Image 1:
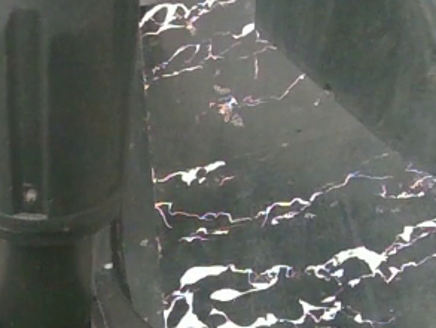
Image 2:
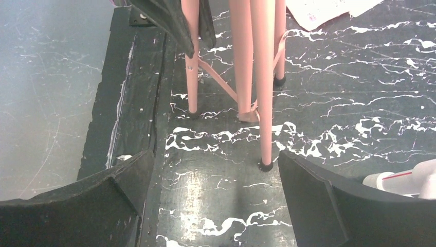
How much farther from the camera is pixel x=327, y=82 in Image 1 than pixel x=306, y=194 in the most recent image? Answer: 36 millimetres.
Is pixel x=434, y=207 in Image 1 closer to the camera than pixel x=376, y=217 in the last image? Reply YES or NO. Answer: NO.
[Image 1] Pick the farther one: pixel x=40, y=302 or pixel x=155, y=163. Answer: Pixel x=155, y=163.
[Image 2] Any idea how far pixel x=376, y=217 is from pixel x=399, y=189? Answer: 248 millimetres.
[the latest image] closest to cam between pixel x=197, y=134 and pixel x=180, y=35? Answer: Pixel x=180, y=35.
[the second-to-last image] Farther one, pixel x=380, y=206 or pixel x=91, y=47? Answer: Pixel x=380, y=206.
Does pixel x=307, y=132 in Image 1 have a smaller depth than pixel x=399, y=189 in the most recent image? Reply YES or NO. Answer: NO.
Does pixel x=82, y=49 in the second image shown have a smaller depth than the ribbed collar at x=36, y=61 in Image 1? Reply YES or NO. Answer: NO.
